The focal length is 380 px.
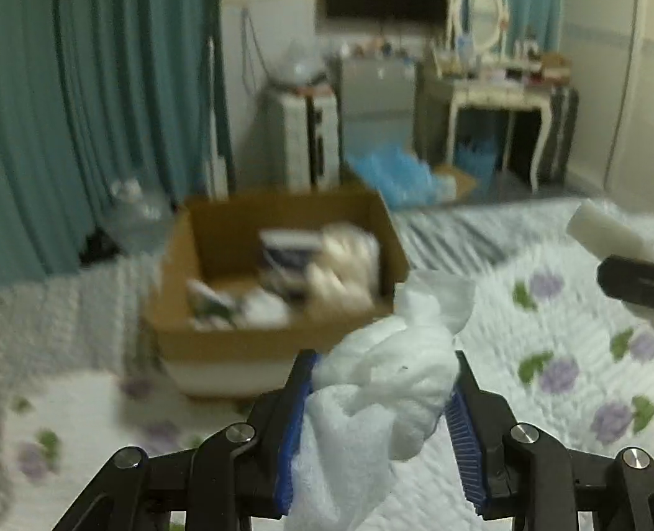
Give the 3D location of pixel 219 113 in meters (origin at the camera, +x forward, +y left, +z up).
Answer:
(1.888, 0.593, 0.800)

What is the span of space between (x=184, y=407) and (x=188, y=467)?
285 millimetres

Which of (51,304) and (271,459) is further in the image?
(51,304)

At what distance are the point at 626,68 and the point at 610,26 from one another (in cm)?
31.1

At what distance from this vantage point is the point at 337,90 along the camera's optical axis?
163.4 centimetres

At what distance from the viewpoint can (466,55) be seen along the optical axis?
1868 mm

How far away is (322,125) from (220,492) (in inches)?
68.25

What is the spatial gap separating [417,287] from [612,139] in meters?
2.55

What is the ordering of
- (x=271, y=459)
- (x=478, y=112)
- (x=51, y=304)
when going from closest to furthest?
1. (x=271, y=459)
2. (x=51, y=304)
3. (x=478, y=112)

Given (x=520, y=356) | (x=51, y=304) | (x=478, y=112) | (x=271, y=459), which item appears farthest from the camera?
(x=478, y=112)

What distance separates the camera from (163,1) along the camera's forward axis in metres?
1.49

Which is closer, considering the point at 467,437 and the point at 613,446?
the point at 467,437

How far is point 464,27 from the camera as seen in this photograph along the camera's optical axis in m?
1.85

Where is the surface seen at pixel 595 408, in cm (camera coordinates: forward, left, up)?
(27.7, -24.7, -13.8)

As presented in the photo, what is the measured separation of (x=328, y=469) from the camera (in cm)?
8.9

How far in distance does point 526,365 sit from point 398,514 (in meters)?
0.20

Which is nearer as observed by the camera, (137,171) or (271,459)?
(271,459)

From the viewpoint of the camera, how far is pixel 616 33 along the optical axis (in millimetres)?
1517

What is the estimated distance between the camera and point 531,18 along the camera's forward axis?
186.4cm

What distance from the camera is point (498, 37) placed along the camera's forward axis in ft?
6.20

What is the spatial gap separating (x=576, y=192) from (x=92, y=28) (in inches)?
119.53

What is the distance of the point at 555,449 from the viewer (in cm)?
6.3

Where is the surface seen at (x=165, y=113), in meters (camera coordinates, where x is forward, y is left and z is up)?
(1.806, 0.883, 0.797)
